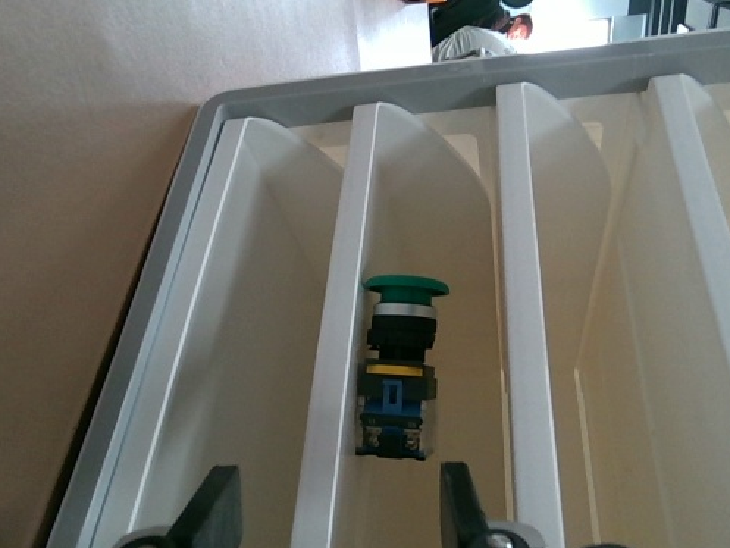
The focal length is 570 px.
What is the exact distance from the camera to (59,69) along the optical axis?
7.68 inches

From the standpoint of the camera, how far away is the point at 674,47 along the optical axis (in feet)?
0.80

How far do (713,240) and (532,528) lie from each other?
0.406 feet

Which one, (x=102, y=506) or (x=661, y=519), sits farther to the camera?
(x=661, y=519)

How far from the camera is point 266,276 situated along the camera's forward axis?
293 millimetres

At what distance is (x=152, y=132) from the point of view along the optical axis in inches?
9.78

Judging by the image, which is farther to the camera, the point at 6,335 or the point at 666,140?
the point at 666,140

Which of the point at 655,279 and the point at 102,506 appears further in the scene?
the point at 655,279

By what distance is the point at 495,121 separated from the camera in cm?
25.7

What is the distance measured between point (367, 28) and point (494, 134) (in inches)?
19.25

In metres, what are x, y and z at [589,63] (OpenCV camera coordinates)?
(0.101, -0.094, 0.253)

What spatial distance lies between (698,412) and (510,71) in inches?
6.39

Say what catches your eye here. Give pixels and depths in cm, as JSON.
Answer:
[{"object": "button", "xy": [401, 366], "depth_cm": 23.1}]

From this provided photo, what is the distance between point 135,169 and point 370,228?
100 mm

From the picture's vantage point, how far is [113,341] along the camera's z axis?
0.22 metres

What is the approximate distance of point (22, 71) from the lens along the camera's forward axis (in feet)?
0.59

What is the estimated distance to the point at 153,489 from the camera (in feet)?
0.65

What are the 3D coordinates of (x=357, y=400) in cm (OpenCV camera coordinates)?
(-0.3, 5.0, 22.4)
